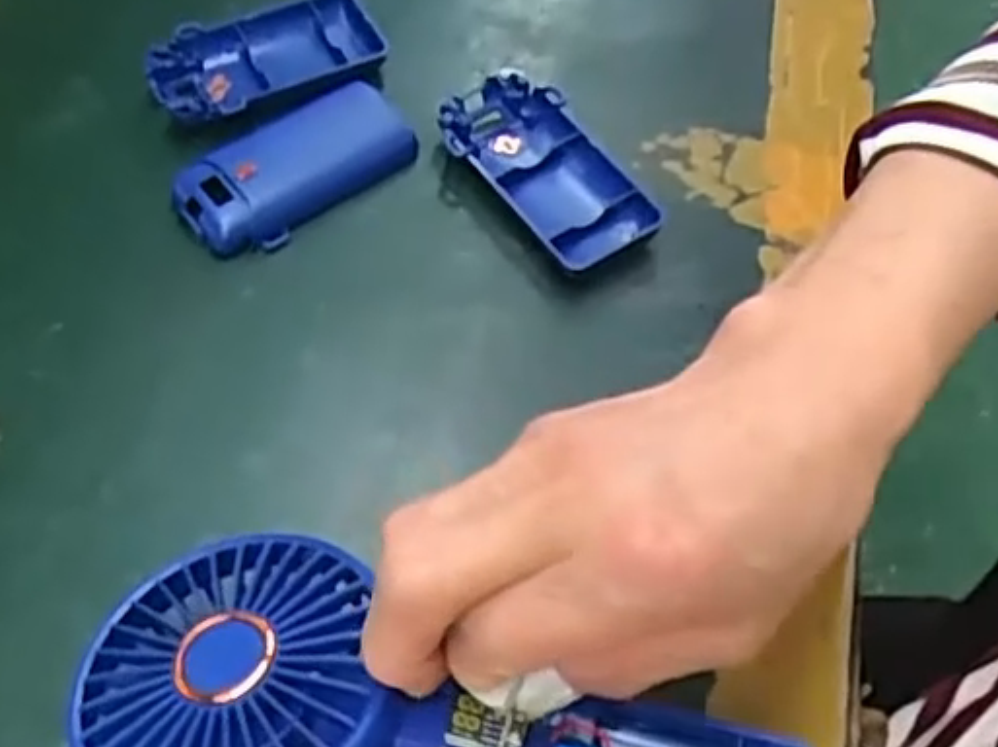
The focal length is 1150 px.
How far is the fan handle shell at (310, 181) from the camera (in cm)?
44.4
